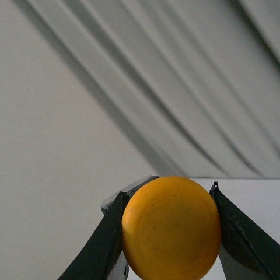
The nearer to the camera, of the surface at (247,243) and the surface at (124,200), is the surface at (247,243).
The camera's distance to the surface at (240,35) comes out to thirty-eight centimetres.
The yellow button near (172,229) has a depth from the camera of eight centimetres.
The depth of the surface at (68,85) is eighty-seven centimetres.
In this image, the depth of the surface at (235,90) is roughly forty-seven centimetres.
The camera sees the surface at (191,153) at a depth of eighty centimetres.
